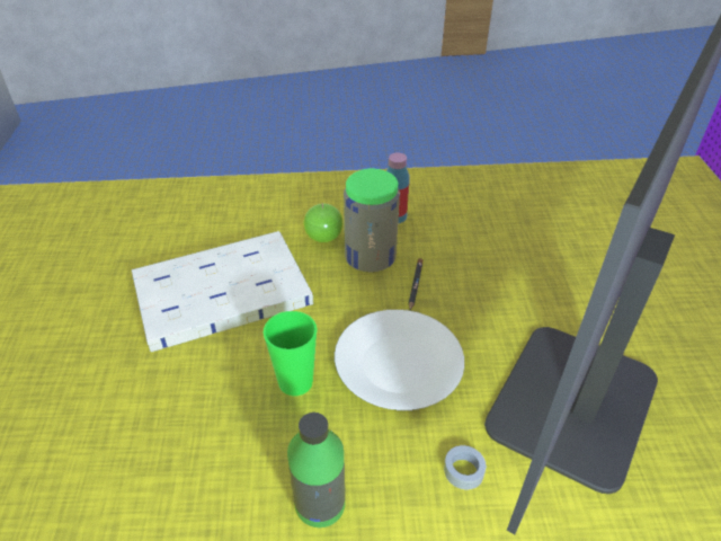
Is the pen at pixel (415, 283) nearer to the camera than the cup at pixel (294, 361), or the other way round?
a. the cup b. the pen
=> a
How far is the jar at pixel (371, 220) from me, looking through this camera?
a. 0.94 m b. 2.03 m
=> a
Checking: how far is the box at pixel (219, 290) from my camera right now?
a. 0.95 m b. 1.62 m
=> a
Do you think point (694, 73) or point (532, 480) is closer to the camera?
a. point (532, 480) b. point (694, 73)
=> b
